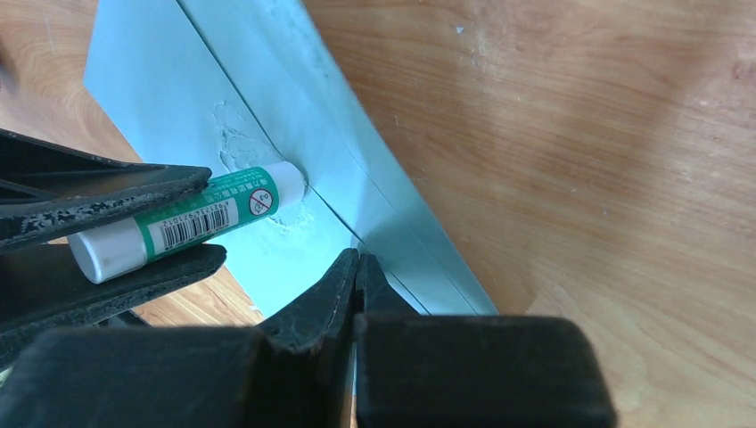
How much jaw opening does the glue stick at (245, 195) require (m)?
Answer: 0.014 m
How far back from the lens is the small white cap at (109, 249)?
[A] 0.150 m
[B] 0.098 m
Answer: B
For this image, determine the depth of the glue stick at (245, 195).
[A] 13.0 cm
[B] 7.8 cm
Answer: A
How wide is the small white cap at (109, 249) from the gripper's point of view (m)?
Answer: 0.019 m
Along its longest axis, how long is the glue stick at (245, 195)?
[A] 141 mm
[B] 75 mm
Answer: B
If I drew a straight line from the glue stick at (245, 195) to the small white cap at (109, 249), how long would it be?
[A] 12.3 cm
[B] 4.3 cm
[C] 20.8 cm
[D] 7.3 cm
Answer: B
